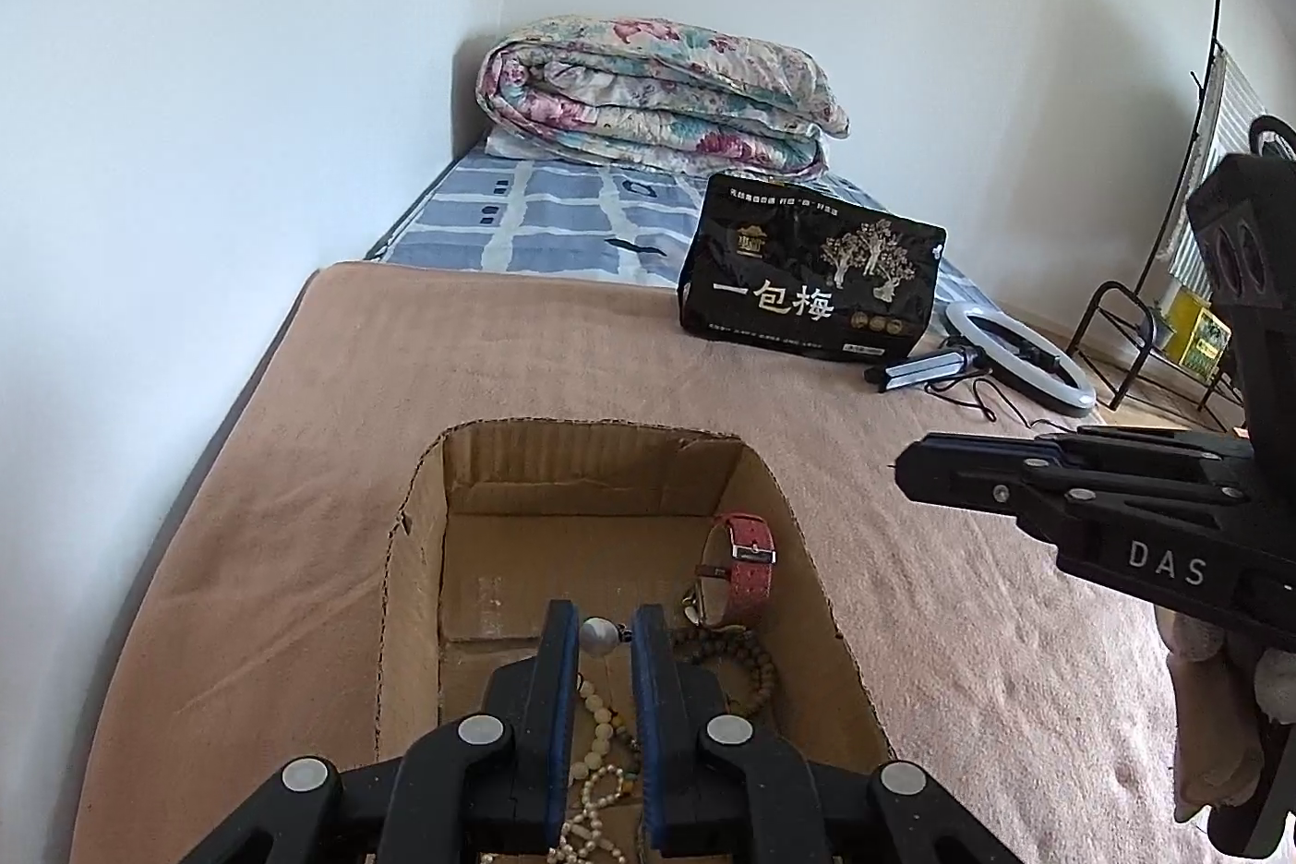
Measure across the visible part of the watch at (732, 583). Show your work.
Actual span: about 5.2 cm
Edge pixels: (720, 627), (753, 514)
Span in the image = sqrt((753 - 720)^2 + (627 - 514)^2) = 118 px
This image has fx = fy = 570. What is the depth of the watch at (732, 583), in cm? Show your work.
Depth = focal length * actual span / span in the image = 570 * 5.2 / 118 = 25.1 cm
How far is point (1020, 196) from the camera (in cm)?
138.2
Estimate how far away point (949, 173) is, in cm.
137.2
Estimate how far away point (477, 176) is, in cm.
87.3
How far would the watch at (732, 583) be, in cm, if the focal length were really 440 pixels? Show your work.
Depth = focal length * actual span / span in the image = 440 * 5.2 / 118 = 19.4 cm
